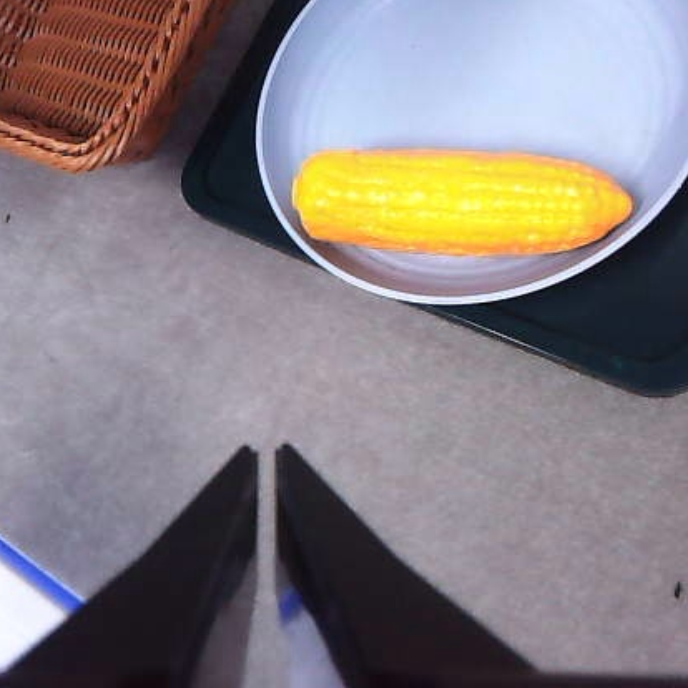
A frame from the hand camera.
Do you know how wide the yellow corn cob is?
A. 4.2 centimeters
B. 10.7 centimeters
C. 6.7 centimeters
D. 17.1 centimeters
A.
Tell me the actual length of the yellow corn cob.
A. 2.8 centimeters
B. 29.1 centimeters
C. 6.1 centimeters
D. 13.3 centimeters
D.
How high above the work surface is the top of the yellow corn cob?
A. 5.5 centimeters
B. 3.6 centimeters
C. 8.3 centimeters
A.
